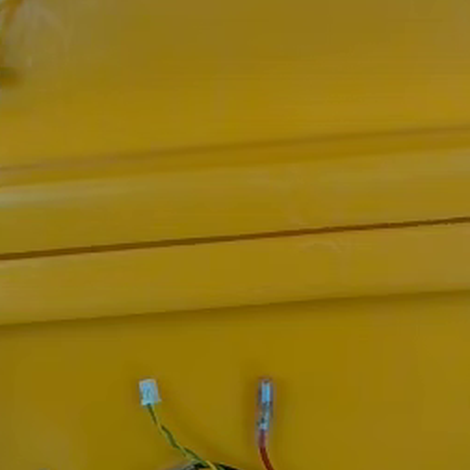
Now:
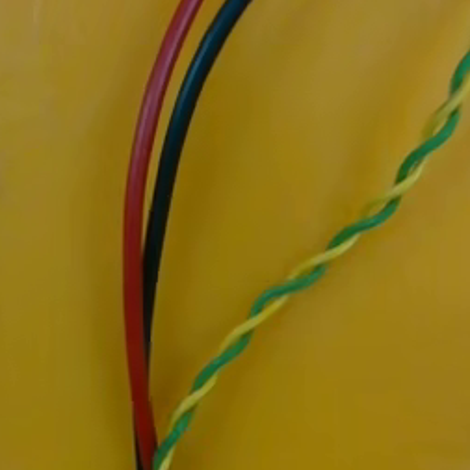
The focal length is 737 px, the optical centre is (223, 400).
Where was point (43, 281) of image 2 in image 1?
out of view
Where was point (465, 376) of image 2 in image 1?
out of view
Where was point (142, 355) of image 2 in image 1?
out of view
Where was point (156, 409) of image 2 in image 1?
out of view
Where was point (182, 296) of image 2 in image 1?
out of view
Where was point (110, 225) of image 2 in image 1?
out of view
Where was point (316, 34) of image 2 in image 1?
out of view
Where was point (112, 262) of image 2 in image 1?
out of view
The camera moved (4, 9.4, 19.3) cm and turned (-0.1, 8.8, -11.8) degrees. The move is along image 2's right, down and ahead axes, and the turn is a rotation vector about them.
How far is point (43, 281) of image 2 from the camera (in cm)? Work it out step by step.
Same point in image 1: out of view, so can't triangulate
Depth ≈ 8.0 cm
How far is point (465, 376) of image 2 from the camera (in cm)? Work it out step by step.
Same point in image 1: out of view, so can't triangulate
Depth ≈ 8.5 cm
